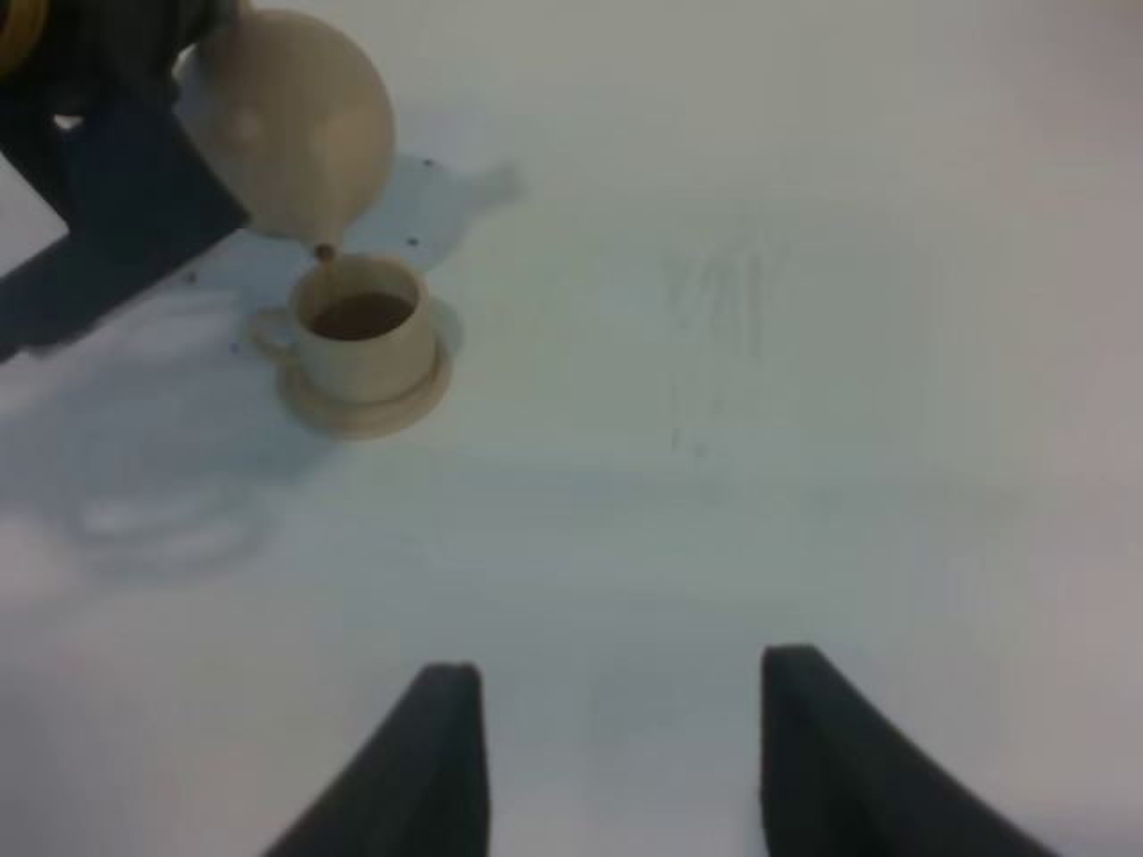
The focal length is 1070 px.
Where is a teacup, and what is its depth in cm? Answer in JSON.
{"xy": [358, 334], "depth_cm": 44.1}
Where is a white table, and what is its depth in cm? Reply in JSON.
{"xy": [802, 357], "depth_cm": 46.7}
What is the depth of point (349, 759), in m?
0.356
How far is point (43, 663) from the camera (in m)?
0.381
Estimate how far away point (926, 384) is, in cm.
45.5
